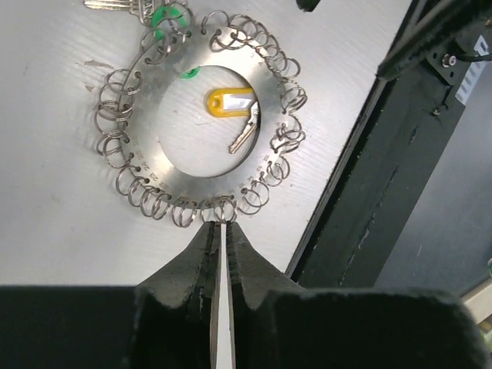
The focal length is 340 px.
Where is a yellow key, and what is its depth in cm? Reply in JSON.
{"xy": [230, 101], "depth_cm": 26.2}
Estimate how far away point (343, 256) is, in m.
0.382
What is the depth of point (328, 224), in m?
0.360
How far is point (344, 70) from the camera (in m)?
0.304
